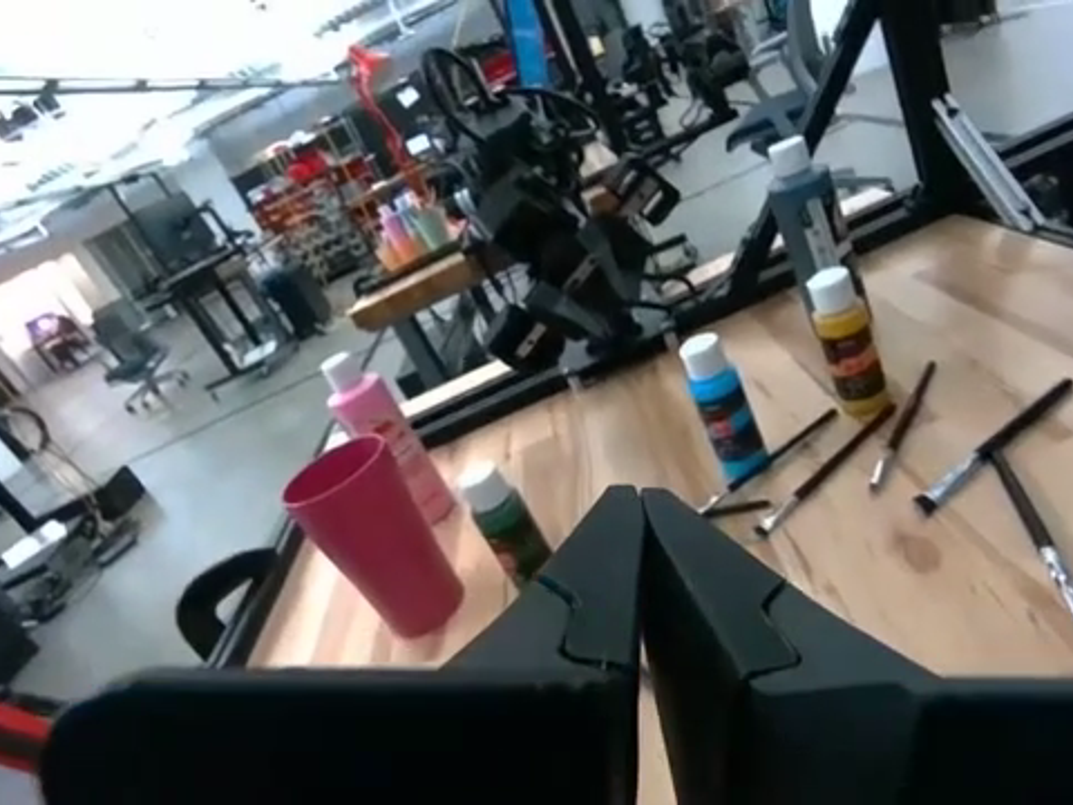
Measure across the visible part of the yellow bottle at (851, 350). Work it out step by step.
Actual size ≈ 10.7 cm
Edges: (824, 269), (873, 415)
Size in pixels = √((873 − 824)² + (415 − 269)²) = 154 px
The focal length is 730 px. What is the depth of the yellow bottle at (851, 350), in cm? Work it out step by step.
Depth = focal length × actual size ÷ size in pixels = 730 × 10.7 ÷ 154 = 50.7 cm
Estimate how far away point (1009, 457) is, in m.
0.41
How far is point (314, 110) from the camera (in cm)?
544.2
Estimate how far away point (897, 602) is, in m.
0.36
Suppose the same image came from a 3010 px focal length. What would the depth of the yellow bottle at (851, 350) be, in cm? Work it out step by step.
Depth = focal length × actual size ÷ size in pixels = 3010 × 10.7 ÷ 154 = 209.1 cm
